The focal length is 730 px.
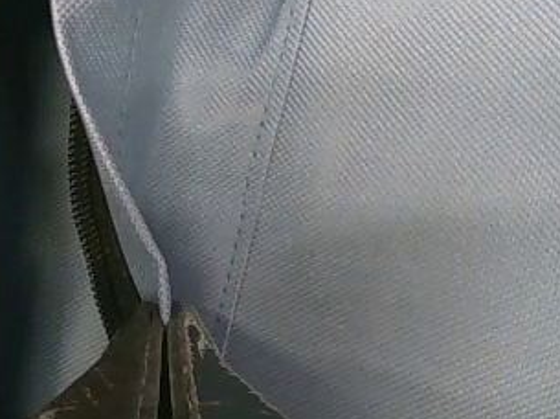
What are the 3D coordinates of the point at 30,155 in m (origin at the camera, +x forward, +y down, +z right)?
(0.161, -0.013, -0.058)

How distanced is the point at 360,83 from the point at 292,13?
0.082 ft

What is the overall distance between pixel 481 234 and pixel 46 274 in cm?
10.3

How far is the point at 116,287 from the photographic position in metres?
0.15

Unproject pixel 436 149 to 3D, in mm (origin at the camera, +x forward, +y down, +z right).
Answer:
(180, -14, 36)

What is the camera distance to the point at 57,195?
0.545 ft

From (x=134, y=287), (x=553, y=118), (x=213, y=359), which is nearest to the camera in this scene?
(x=213, y=359)

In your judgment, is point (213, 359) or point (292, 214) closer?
point (213, 359)

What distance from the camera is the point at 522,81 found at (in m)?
0.17

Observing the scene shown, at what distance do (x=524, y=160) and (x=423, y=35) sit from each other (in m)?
0.04

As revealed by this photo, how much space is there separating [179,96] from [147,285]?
6.0 cm

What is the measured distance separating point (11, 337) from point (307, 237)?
0.08m

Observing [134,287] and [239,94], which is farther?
[239,94]

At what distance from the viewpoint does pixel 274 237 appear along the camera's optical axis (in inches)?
7.32

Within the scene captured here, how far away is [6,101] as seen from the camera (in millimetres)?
155

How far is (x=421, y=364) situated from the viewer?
0.583 feet

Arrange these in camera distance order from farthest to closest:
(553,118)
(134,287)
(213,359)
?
1. (553,118)
2. (134,287)
3. (213,359)

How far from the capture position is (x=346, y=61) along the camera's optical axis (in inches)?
7.21

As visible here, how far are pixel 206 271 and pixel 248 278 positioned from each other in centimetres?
1.1

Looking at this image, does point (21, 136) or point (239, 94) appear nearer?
point (21, 136)

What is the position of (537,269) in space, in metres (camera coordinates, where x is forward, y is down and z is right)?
(0.174, 0.014, 0.058)

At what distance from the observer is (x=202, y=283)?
185mm

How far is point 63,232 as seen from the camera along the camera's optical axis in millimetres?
166
